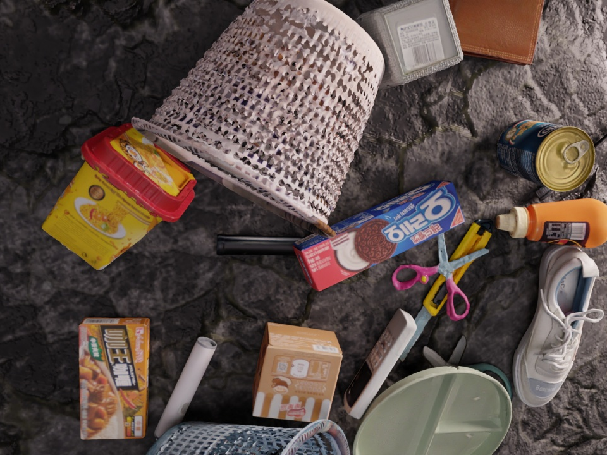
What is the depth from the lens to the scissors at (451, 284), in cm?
76.3
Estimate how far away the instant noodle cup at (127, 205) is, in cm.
62.6
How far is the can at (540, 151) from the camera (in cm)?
71.3
